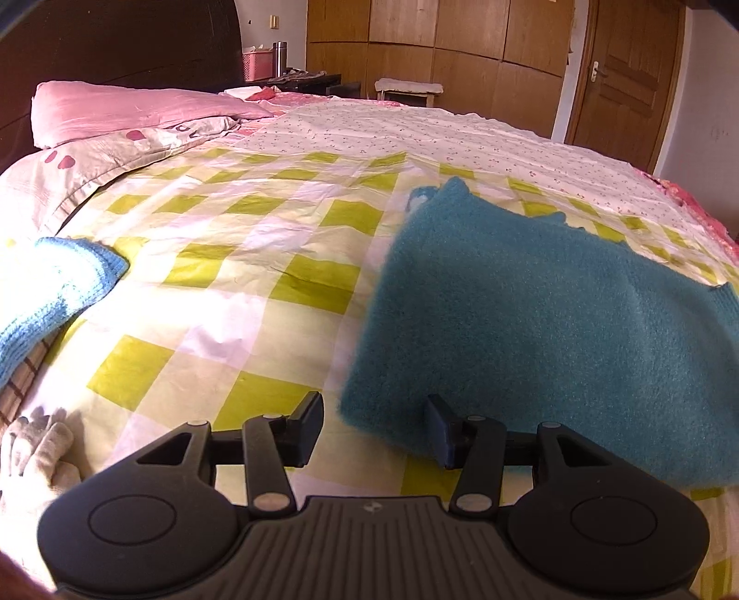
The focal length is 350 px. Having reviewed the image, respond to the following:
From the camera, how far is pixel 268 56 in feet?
3.750

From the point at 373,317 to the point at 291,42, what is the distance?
2.281m

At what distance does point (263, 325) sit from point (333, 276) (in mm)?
67

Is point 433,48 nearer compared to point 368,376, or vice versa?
point 368,376

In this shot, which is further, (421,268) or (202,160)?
(202,160)

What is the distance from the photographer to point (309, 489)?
0.158 metres

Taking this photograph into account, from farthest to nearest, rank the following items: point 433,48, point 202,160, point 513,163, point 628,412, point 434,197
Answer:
point 433,48
point 513,163
point 202,160
point 434,197
point 628,412

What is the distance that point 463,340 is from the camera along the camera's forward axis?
0.186 m

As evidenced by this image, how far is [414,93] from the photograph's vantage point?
160.0cm

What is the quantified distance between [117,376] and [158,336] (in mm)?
45

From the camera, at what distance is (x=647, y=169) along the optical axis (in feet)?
6.793

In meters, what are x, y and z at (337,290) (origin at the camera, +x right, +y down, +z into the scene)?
(-0.025, -0.023, 0.253)

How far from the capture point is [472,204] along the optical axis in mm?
282

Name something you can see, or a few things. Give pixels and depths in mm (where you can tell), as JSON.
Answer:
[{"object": "small teal knitted sweater", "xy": [531, 314], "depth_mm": 202}, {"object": "green-checked bedsheet", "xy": [222, 277], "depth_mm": 254}, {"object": "light blue knitted cloth", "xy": [51, 286]}, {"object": "pale glove", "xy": [37, 453]}]

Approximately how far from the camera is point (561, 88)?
5.154 feet

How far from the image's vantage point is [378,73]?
1.797m

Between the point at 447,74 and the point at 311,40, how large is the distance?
934 millimetres

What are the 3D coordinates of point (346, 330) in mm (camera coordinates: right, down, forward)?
(-17, 6, 227)
